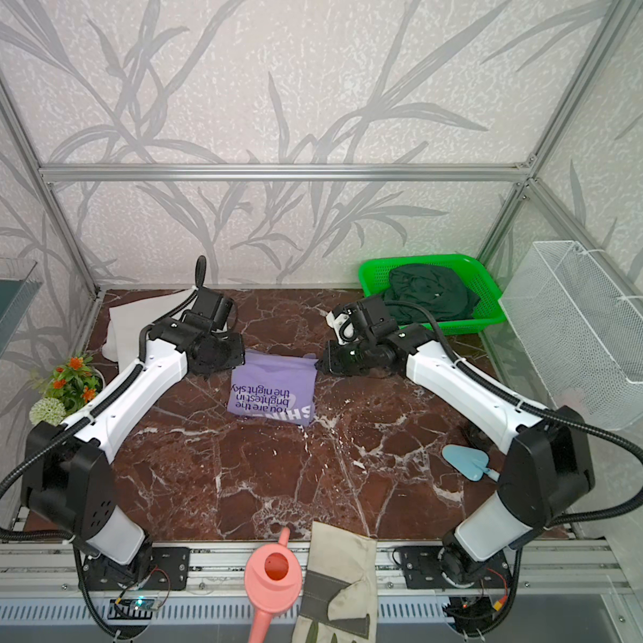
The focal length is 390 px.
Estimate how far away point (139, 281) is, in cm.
127.4
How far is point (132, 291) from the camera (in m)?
1.249
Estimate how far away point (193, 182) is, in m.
1.015
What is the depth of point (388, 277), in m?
1.204
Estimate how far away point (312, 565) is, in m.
0.754
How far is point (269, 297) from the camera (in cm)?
122.8
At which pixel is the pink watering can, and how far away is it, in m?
(274, 576), 0.642 m
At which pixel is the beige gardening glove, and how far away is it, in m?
(339, 604), 0.704 m
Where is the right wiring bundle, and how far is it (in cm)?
(472, 616), 74.0 cm
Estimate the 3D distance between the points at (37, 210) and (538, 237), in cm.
126.2
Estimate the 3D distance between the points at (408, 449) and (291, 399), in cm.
30.0
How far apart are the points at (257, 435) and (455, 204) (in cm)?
81.3
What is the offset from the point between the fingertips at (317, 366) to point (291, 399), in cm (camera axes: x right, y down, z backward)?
-5.5, 8.0, -3.3
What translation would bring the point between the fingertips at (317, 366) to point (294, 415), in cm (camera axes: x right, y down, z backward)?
-4.6, 11.7, -4.4
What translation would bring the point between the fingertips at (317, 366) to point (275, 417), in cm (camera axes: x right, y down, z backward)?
-9.1, 12.5, -5.4
